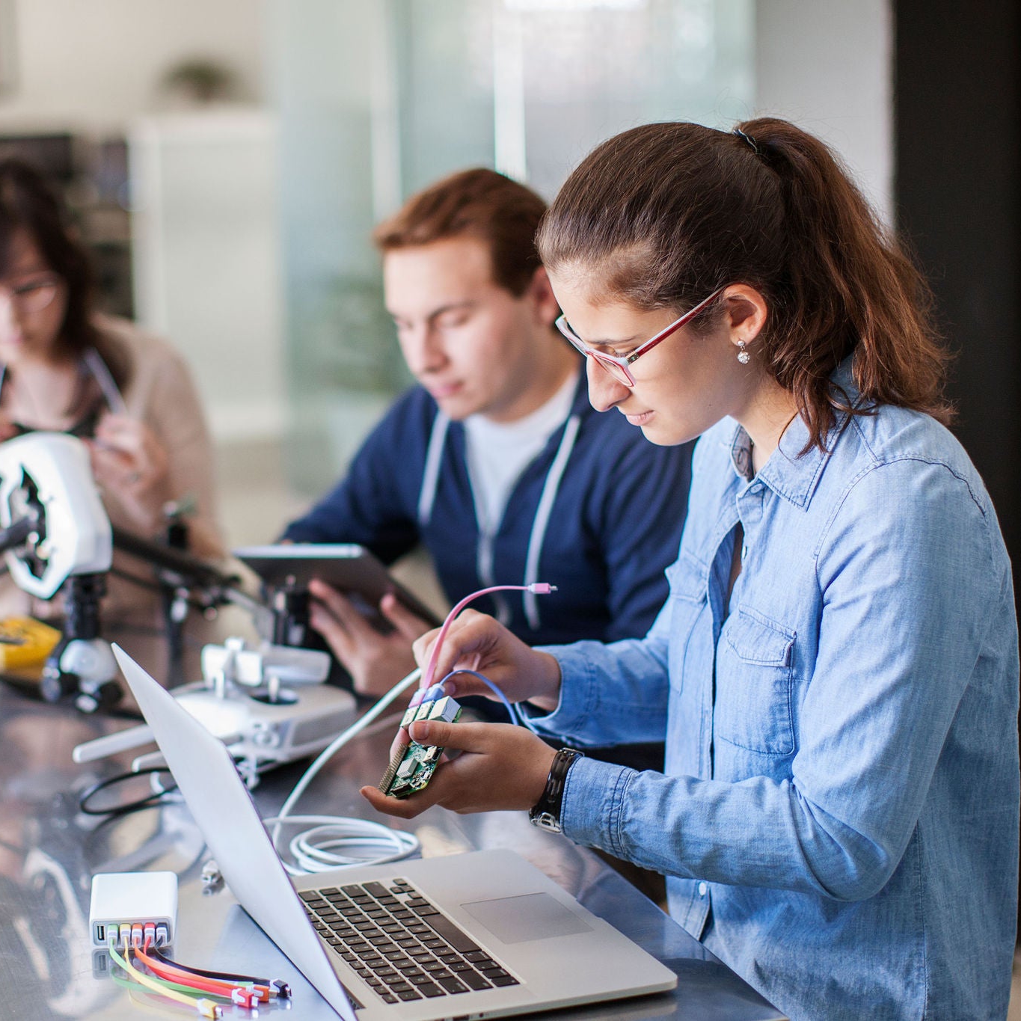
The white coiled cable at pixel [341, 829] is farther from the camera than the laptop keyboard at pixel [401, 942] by twenty-four centimetres.
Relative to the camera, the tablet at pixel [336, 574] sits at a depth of two hundred twelve centimetres.
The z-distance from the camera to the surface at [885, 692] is one hundred forty-five centimetres.
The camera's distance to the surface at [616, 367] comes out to one hundred fifty-eight centimetres.
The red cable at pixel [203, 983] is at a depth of one hundred forty-six centimetres.
